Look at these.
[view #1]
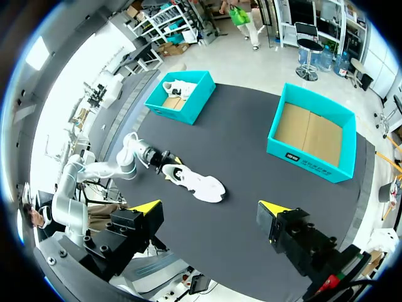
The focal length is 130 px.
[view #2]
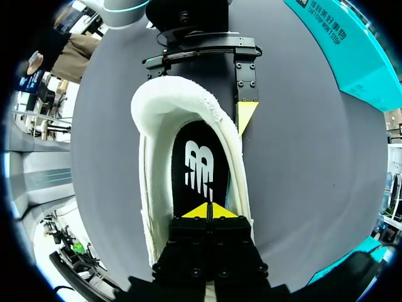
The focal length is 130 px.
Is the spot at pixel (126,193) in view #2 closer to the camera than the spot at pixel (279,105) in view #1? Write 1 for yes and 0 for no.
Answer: 1
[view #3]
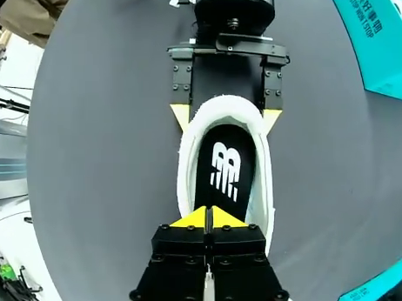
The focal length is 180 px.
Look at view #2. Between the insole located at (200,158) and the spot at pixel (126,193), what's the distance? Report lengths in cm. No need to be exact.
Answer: Around 16 centimeters
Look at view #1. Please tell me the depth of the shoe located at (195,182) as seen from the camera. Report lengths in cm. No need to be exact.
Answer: Around 52 centimeters
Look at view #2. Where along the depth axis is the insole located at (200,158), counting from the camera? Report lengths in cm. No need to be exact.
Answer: Around 12 centimeters
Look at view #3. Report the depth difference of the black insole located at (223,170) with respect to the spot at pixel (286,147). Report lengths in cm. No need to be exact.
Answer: Around -3 centimeters
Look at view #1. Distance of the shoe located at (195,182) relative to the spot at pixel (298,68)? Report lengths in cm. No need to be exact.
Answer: Around 219 centimeters
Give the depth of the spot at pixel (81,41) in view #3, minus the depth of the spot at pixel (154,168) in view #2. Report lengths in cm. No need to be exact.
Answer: 15 centimeters
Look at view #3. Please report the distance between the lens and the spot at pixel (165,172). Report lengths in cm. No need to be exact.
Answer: Around 23 centimeters
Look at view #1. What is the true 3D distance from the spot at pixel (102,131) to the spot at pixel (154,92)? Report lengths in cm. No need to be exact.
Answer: Around 117 centimeters
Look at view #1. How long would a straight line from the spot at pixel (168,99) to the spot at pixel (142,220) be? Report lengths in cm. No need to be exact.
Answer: Around 96 centimeters
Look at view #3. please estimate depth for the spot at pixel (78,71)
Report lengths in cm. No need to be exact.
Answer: Around 24 centimeters
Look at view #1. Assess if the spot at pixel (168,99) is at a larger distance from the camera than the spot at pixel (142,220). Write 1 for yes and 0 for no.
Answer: 1
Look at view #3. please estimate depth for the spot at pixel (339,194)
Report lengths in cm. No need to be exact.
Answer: Around 21 centimeters
